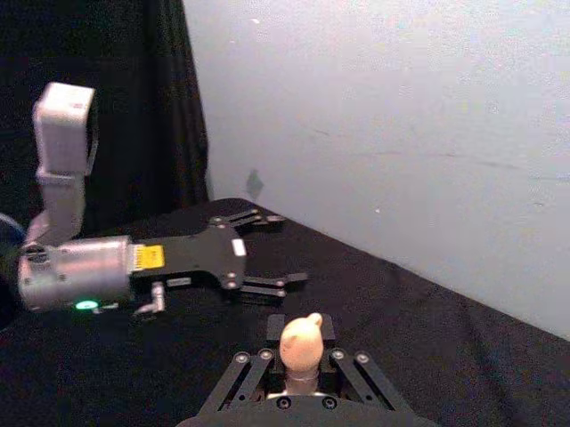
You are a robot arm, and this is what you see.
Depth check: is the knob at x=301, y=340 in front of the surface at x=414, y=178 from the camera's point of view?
yes

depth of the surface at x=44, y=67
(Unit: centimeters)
around 72.8 cm

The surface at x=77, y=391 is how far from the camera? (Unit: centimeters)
around 34.0 cm

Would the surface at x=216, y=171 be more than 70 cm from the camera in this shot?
yes

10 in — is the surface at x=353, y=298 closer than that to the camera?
no

